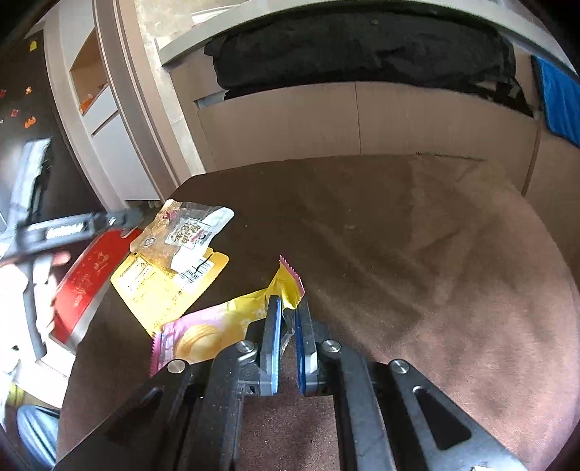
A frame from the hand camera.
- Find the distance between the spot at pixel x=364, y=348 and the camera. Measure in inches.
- 4.5 inches.
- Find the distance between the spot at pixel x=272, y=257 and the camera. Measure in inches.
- 7.2 inches.
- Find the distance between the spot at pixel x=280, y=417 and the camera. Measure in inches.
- 3.7 inches.
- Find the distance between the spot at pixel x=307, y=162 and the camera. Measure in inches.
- 11.9 inches.
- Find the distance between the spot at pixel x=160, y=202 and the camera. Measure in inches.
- 53.8 inches.
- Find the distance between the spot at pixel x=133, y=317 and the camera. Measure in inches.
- 6.3 inches.
